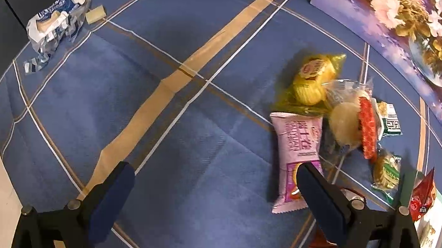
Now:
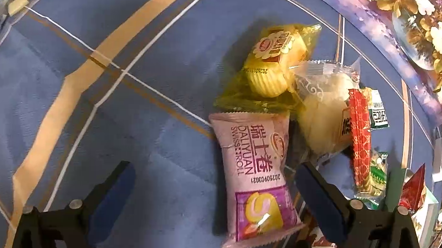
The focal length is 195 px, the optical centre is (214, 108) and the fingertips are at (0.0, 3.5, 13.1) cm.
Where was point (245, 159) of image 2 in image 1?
[293, 140]
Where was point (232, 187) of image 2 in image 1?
[284, 160]
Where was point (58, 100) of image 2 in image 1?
[153, 96]
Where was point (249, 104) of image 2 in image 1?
[295, 109]
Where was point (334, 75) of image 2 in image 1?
[353, 90]
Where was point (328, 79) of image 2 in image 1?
[349, 93]
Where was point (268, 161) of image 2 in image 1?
[308, 142]
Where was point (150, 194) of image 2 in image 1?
[223, 166]
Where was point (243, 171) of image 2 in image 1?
[292, 149]
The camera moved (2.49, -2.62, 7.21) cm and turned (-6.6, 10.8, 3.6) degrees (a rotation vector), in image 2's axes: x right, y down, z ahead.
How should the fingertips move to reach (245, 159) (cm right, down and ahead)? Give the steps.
Match in image 1: (293, 140)
Lens distortion: small
Corrected for the turn = (293, 140) rotated by (6.6, -10.8, -3.6) degrees = (253, 113)
Disparity in y = 113 - 159 = -46 px
Pixels from centre = 113 - 108 = 5 px
Depth = (focal length * move down - pixels from centre * move ahead) / disparity = (195 * (-2.62) - 5 * 7.21) / (-46) = (-510.9 - 36.05) / (-46) = -546.95 / (-46) = 11.9 cm
Right of the camera = (x - centre x) * depth / focal length = (245 - 214) * 11.9 / 195 = 1.9 cm
Down from the camera = (y - centre y) * depth / focal length = (159 - 108) * 11.9 / 195 = 3.1 cm
From the fingertips = (right, down, depth) - fingertips = (1.9, 3.1, 11.9) - (0.0, 3.5, 13.1) = (1.9, -0.4, -1.2) cm
Between the fingers? yes
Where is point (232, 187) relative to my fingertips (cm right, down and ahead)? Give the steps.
Match in image 1: (284, 160)
Lens distortion: small
Corrected for the turn = (284, 160) rotated by (6.6, -10.8, -3.6) degrees = (246, 132)
Disparity in y = 132 - 187 = -55 px
Pixels from centre = 132 - 108 = 24 px
Depth = (focal length * move down - pixels from centre * move ahead) / disparity = (195 * (-2.62) - 24 * 7.21) / (-55) = (-510.9 - 173.04) / (-55) = -683.94 / (-55) = 12.4 cm
Right of the camera ≈ 1.2 cm
Down from the camera ≈ 5.4 cm
From the fingertips = (right, down, depth) - fingertips = (1.2, 5.4, 12.4) - (0.0, 3.5, 13.1) = (1.2, 1.9, -0.7) cm
Between the fingers? maybe
